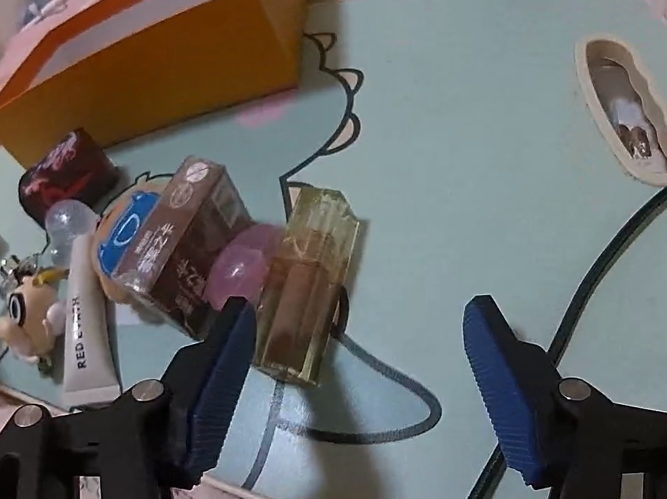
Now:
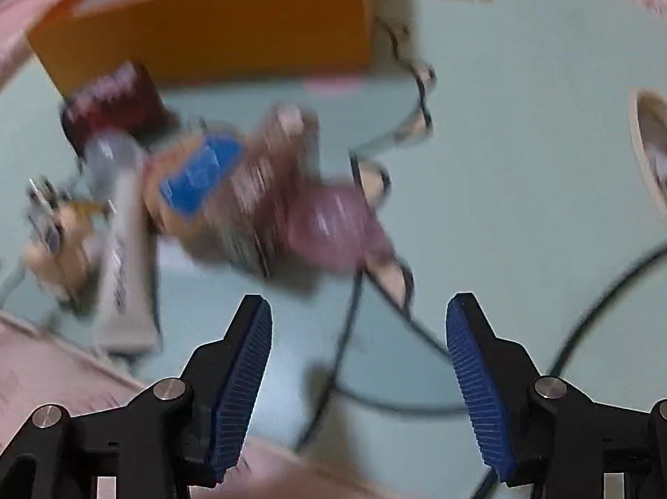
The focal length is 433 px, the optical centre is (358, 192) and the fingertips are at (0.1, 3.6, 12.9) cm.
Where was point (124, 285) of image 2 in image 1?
[83, 344]
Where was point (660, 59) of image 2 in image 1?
[608, 4]
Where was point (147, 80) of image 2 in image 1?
[90, 143]
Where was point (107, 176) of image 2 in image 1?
[65, 244]
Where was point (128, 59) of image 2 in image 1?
[75, 126]
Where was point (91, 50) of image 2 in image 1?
[47, 123]
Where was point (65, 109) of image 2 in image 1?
[21, 185]
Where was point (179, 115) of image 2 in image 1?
[128, 172]
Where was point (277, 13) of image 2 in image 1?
[191, 53]
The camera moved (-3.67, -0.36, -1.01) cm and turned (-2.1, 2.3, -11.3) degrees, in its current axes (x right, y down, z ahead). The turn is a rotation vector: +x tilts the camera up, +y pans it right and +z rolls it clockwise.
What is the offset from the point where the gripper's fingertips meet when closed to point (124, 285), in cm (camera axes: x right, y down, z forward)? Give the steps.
Same point in image 1: (83, 344)
Lens distortion: too large to triangulate
Depth ≈ 15.5 cm
Right of the camera ≈ -9.5 cm
Down from the camera ≈ 3.8 cm
From the fingertips = (right, down, depth) − fingertips = (-9.5, 3.8, 15.5) − (0.1, 3.6, 12.9) = (-9.6, 0.2, 2.6) cm
Between the fingers? no
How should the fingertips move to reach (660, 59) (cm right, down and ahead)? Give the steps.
Same point in image 1: (608, 4)
Lens distortion: too large to triangulate
Depth ≈ 23.4 cm
Right of the camera ≈ 20.7 cm
Down from the camera ≈ -9.2 cm
From the fingertips = (right, down, depth) − fingertips = (20.7, -9.2, 23.4) − (0.1, 3.6, 12.9) = (20.6, -12.8, 10.5) cm
Between the fingers? no
